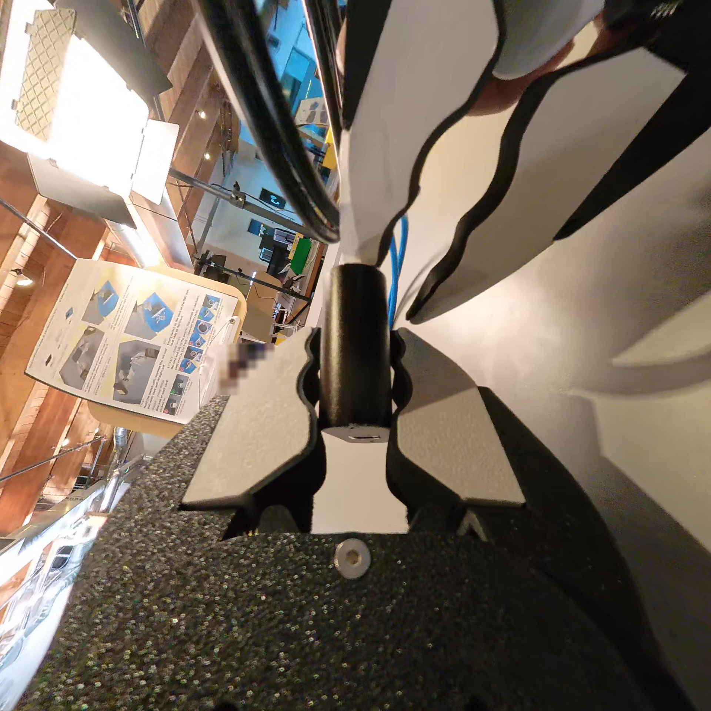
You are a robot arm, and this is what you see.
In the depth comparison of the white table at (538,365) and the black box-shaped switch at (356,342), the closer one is the black box-shaped switch.
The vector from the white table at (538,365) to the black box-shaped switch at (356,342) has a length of 9.6 centimetres.
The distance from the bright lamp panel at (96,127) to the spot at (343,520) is 80.1 centimetres.
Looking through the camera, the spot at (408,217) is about 33.4 centimetres away.
